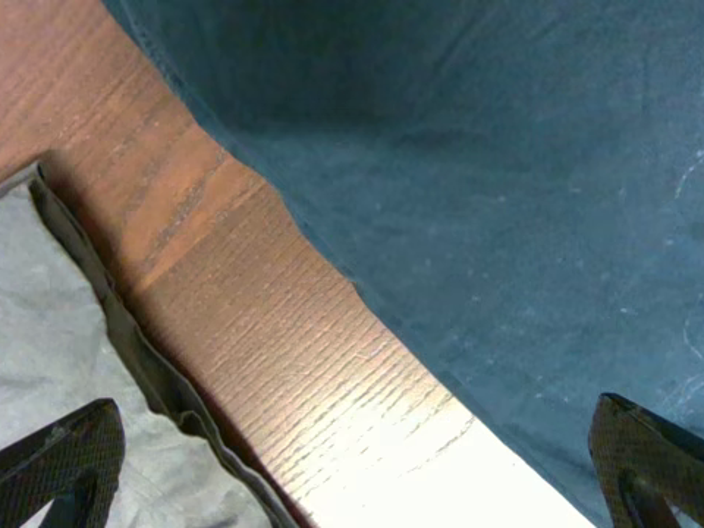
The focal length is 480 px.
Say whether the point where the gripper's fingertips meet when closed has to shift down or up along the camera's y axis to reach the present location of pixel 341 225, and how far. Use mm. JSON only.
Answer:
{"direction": "up", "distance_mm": 54}

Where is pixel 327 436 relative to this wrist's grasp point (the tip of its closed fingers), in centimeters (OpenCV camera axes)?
(-1.3, 5.7, 15.7)

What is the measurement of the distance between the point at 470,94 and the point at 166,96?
0.152m

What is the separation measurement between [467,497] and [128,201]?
0.776 ft

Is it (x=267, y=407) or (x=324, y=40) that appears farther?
(x=267, y=407)

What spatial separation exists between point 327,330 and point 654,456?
18.6 centimetres

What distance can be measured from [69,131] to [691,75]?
0.995 ft

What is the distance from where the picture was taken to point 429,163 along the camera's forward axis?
22.6 cm

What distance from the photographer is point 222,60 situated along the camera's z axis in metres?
0.227

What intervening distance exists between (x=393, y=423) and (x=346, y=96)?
16.6 cm

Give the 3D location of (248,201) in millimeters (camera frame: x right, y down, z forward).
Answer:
(-53, -32, 244)

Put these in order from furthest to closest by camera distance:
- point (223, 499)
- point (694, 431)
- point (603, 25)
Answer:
point (223, 499) → point (694, 431) → point (603, 25)

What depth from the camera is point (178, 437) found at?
258 millimetres

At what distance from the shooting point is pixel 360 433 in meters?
0.251

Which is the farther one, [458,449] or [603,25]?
[458,449]

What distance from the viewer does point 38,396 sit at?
26.3 centimetres

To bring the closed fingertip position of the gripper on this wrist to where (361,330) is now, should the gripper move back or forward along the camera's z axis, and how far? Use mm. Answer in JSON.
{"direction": "forward", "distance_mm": 151}

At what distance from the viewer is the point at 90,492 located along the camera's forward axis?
0.290 ft

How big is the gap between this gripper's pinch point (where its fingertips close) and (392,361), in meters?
0.153

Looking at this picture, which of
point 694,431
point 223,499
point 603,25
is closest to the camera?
point 603,25

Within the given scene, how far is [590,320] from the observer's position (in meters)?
0.228

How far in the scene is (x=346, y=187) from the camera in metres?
0.231

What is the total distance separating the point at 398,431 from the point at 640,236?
152 millimetres

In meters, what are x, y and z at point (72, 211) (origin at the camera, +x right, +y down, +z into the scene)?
(-0.149, -0.028, 0.252)

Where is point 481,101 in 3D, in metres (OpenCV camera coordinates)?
(0.060, -0.075, 0.220)

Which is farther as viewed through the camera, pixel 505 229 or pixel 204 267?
pixel 204 267

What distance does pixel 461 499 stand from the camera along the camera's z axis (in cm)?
25.0
